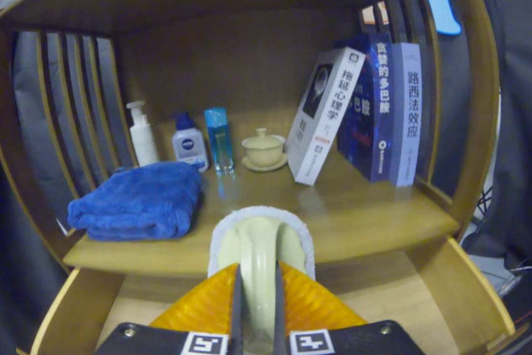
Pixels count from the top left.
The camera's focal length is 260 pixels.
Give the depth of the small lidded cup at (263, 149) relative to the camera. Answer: around 44.1 centimeters
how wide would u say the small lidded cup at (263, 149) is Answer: around 7.2 centimeters
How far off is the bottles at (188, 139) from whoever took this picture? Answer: around 46.8 centimeters
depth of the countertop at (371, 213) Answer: around 31.6 centimeters
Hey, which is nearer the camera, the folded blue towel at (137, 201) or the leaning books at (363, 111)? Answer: the folded blue towel
